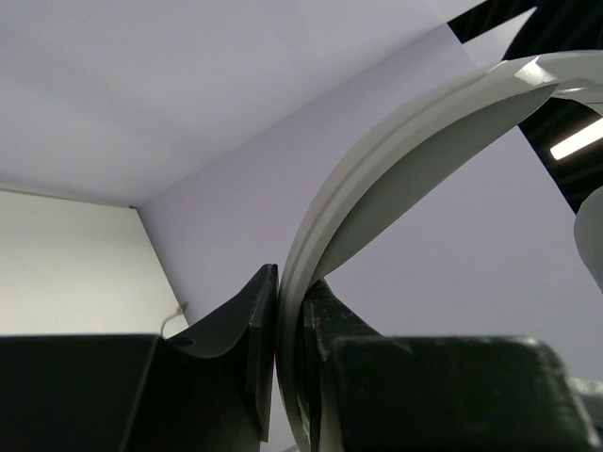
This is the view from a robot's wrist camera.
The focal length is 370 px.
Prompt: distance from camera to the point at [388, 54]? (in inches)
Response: 34.9 in.

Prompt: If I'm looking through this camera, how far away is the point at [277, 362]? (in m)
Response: The camera is 0.116 m from the point at [277, 362].

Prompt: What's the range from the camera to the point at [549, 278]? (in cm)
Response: Roughly 78.0 cm.

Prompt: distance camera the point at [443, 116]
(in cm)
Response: The depth is 9.5 cm.

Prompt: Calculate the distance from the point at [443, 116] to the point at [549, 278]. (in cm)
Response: It comes to 85.2 cm.

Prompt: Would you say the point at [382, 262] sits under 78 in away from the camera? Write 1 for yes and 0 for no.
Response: 1

